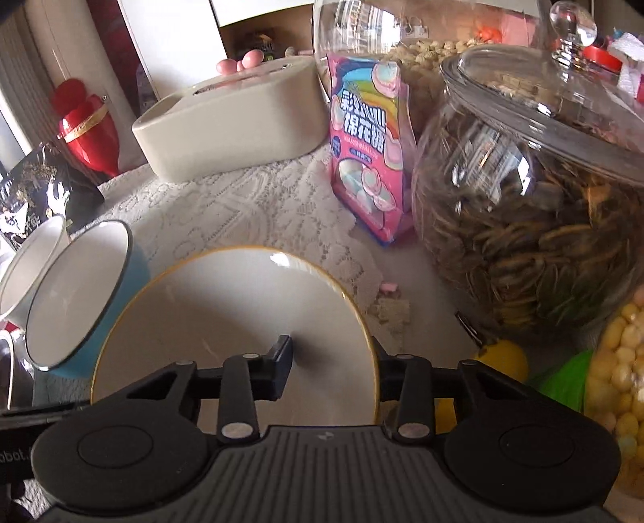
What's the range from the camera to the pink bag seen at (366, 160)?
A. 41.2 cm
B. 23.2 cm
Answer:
B
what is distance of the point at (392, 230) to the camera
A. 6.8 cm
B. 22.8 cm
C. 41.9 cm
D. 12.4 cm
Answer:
B
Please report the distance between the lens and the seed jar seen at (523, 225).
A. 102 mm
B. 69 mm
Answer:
A
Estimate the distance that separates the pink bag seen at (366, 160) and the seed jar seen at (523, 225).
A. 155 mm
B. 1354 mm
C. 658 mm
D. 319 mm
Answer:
A
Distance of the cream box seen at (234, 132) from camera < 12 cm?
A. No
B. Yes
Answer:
A
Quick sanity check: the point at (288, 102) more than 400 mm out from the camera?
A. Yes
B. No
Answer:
B
